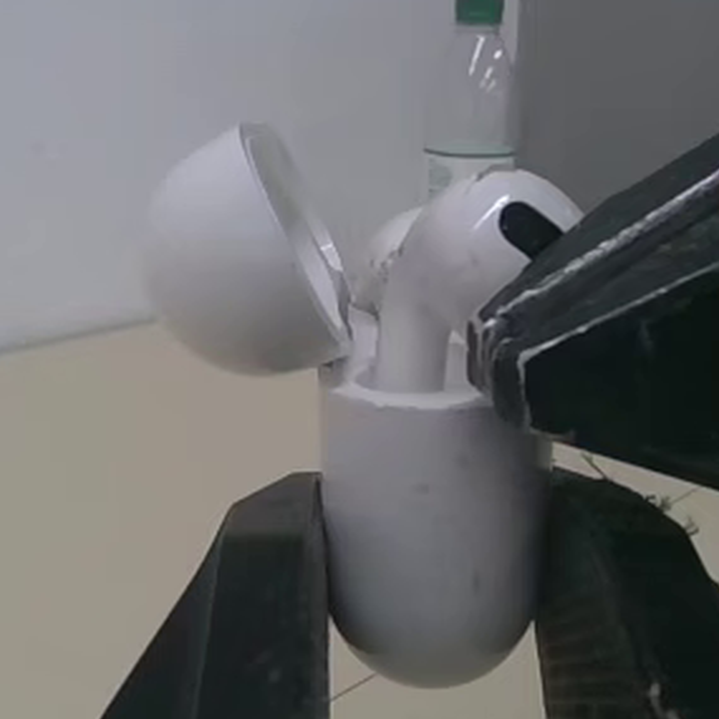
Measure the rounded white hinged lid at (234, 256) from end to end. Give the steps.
Actual size ≈ 1.9 cm
Endpoints: (186, 160), (291, 370)
Size in pixels = √((291 - 186)² + (370 - 160)²) = 235 px
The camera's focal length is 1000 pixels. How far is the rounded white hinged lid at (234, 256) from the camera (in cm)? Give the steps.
Distance = focal length × actual size / size in pixels = 1000 × 1.9 / 235 = 8.1 cm
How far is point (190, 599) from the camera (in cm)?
7.4
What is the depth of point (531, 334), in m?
0.069
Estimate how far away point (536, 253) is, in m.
0.077
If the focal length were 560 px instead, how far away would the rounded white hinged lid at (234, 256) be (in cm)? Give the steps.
Distance = focal length × actual size / size in pixels = 560 × 1.9 / 235 = 4.5 cm
